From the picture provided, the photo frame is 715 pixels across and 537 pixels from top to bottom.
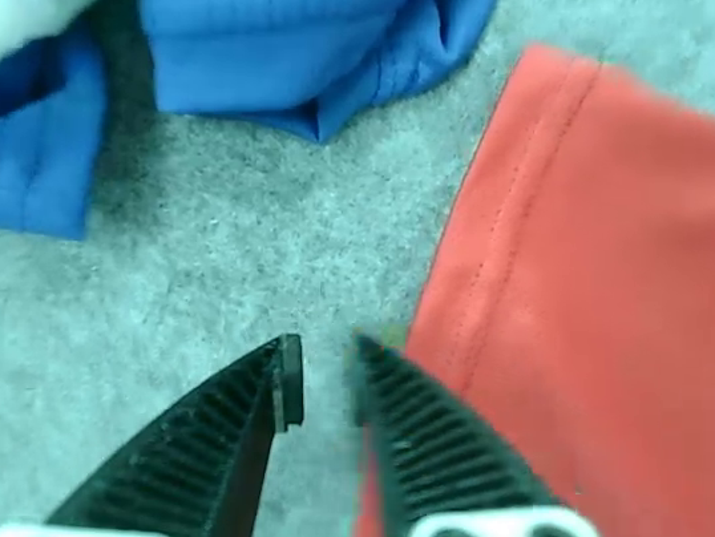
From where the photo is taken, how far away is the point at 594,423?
0.501 feet

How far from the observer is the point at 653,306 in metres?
0.154

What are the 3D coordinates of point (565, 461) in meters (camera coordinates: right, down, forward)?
(0.051, 0.047, 0.152)

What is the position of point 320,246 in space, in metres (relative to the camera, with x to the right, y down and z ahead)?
(-0.009, -0.006, 0.152)

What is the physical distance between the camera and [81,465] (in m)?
0.148

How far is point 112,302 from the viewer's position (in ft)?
0.484

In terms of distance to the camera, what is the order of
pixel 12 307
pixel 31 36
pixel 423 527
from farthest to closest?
1. pixel 12 307
2. pixel 31 36
3. pixel 423 527

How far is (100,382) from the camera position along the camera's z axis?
0.484ft

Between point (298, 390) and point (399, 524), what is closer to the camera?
point (399, 524)

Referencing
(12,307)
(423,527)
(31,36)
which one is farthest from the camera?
(12,307)

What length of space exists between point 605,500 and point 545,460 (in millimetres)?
18

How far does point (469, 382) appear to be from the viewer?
14.9 cm

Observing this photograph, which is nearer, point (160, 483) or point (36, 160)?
point (160, 483)

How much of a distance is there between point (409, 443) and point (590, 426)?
75 millimetres

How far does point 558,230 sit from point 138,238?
104 mm

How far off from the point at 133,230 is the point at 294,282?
0.042 meters

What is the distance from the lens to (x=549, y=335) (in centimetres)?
15.1

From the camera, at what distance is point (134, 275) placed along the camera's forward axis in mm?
148

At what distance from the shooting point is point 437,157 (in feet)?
0.506

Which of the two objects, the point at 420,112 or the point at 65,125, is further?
the point at 420,112

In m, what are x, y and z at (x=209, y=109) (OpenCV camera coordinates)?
(-0.031, -0.033, 0.125)

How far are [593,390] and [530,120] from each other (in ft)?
0.222
